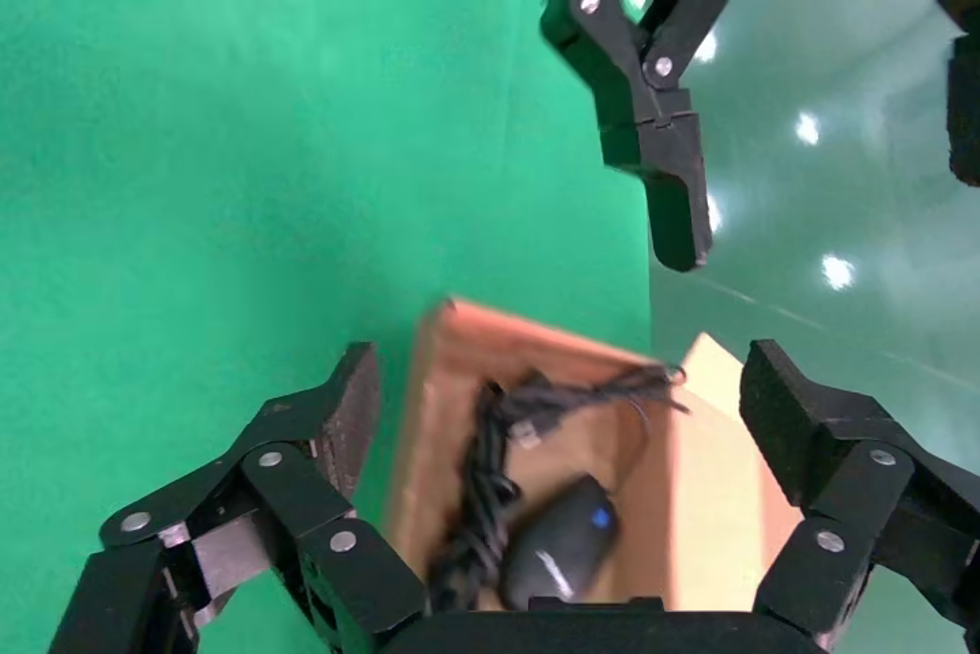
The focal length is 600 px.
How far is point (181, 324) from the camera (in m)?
0.312
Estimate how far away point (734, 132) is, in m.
2.006
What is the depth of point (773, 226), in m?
1.981
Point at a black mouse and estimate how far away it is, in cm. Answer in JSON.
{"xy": [560, 538], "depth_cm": 38.2}
